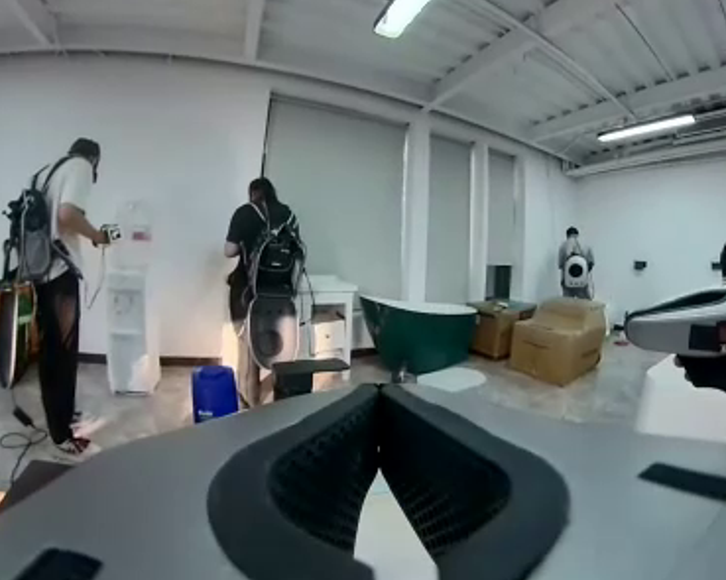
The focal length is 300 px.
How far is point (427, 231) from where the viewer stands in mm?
3273

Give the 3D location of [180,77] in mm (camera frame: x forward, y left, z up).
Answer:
(1987, 1663, 1808)

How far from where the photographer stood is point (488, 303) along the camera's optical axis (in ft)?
10.337

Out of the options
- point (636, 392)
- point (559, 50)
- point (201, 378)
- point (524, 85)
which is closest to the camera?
point (201, 378)

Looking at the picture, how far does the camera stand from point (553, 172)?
392.3 centimetres

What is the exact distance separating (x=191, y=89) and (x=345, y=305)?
233.8 centimetres

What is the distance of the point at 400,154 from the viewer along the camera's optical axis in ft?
9.981

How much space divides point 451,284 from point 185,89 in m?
3.453

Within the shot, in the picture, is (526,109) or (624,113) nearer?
(624,113)

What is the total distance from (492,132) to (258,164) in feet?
9.766

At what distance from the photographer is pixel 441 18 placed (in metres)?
1.643

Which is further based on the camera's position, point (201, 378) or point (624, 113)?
point (624, 113)

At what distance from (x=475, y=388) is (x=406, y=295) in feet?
4.038

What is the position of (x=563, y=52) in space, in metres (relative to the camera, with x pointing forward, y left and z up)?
(1.529, -1.537, 1.754)

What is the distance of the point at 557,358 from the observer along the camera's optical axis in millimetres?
2271

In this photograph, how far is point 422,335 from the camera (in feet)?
8.162

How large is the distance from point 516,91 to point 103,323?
14.245 feet

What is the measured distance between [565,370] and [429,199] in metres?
2.230

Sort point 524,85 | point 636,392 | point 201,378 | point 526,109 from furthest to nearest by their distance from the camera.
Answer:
point 526,109, point 524,85, point 636,392, point 201,378

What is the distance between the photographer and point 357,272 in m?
3.022

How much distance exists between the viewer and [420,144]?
2.975 meters

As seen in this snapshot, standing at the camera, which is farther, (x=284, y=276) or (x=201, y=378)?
(x=284, y=276)

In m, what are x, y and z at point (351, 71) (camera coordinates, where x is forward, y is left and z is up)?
(2.366, 0.132, 2.070)
